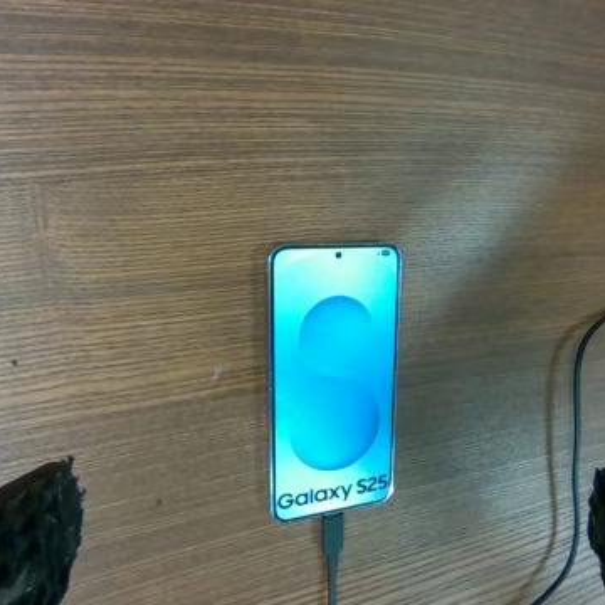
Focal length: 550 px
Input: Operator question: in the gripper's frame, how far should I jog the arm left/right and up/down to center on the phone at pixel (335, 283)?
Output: left 0.5 cm; down 3.8 cm
